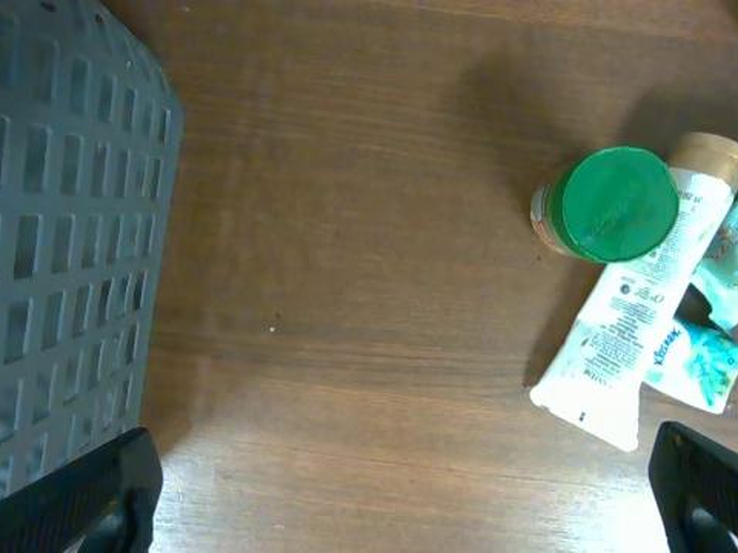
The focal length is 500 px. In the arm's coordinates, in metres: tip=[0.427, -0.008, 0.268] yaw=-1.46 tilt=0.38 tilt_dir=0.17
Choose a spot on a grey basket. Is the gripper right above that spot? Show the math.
Grey basket: pixel (49, 115)
Spot straight below the gripper: (417, 296)
Offset right in the picture ≈ -0.151 m
Offset up in the picture ≈ 0.091 m
Picture right, in the arm's axes = (cos(yaw), sin(yaw)) = (cos(-1.46), sin(-1.46)) = (0.111, -0.994)
Picture up, in the arm's axes = (-sin(yaw), cos(yaw)) = (0.994, 0.111)
Move = offset right × picture right + offset up × picture up = -0.151 × (0.111, -0.994) + 0.091 × (0.994, 0.111) = (0.074, 0.160) m
New position = tip + move = (0.427, -0.008) + (0.074, 0.160) = (0.501, 0.152) m
Length of the move = √(0.074² + 0.160²) = 0.176 m
Lined up (within 0.02 m)? 0.176 ≥ 0.02, so no
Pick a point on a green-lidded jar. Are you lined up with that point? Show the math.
Green-lidded jar: pixel (603, 212)
Spot straight below the gripper: (417, 296)
Offset right in the picture ≈ 0.104 m
Offset up in the picture ≈ 0.057 m
Picture right, in the arm's axes = (cos(yaw), sin(yaw)) = (cos(-1.46), sin(-1.46)) = (0.111, -0.994)
Picture up, in the arm's axes = (-sin(yaw), cos(yaw)) = (0.994, 0.111)
Move = offset right × picture right + offset up × picture up = 0.104 × (0.111, -0.994) + 0.057 × (0.994, 0.111) = (0.068, -0.097) m
New position = tip + move = (0.427, -0.008) + (0.068, -0.097) = (0.495, -0.105) m
Length of the move = √(0.068² + (-0.097)²) = 0.118 m
Lined up (within 0.02 m)? 0.118 ≥ 0.02, so no
